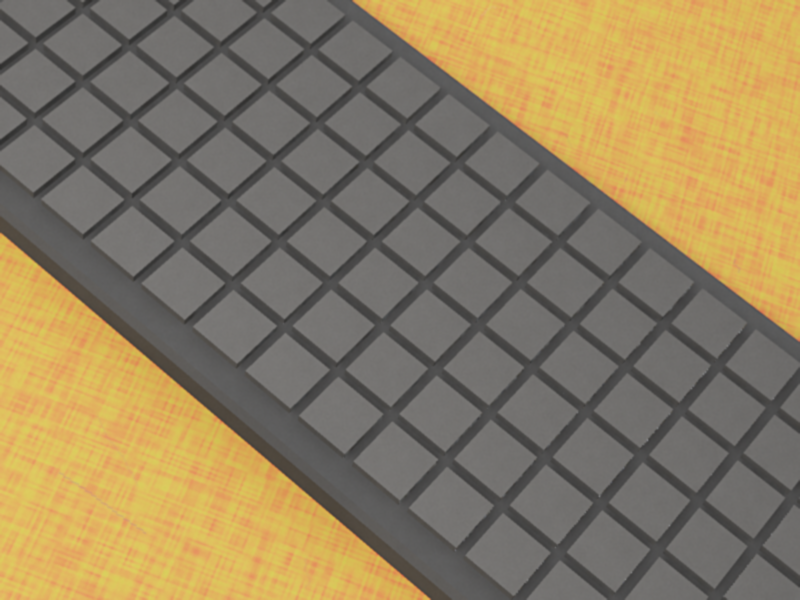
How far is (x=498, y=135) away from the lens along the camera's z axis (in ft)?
1.637

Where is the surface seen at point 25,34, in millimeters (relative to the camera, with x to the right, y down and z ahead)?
(-110, -78, 494)

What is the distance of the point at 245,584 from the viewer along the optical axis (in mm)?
437

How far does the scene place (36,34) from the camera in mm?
491

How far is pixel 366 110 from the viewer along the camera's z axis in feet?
1.628

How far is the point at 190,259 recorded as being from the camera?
18.19 inches

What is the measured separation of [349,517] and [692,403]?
0.102 metres

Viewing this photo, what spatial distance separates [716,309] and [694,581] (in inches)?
3.24

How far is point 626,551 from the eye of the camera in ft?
1.441

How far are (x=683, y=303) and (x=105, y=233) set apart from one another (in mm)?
165

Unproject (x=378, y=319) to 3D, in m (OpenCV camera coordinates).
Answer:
(-0.006, 0.005, 0.464)

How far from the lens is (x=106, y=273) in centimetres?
45.9

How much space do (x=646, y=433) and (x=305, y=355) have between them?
95 millimetres

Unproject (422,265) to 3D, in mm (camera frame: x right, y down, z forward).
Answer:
(6, -10, 473)

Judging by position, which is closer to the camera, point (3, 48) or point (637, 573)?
point (637, 573)

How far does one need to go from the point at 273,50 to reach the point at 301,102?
0.020m

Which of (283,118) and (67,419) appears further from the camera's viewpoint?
(283,118)

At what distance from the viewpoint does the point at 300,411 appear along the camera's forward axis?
44.8 cm

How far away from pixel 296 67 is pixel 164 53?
3.9 centimetres

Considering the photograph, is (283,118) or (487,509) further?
(283,118)

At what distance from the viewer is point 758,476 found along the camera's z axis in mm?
460
